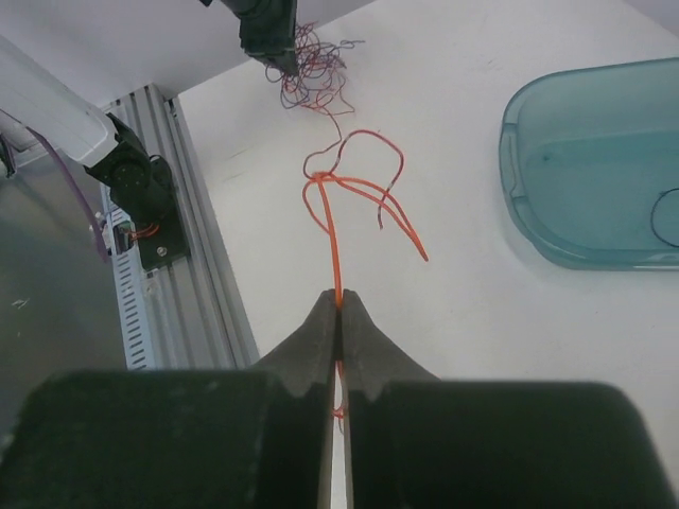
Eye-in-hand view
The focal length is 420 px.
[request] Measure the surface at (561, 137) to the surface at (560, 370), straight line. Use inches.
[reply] 11.8 inches
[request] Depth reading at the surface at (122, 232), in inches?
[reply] 24.7 inches
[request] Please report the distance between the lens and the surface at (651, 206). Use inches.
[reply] 18.7 inches
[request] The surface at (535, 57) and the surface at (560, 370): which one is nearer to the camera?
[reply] The surface at (560, 370)
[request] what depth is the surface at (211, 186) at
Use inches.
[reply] 25.0 inches
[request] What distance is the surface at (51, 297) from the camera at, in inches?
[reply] 23.6 inches
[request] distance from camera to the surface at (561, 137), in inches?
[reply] 20.8 inches
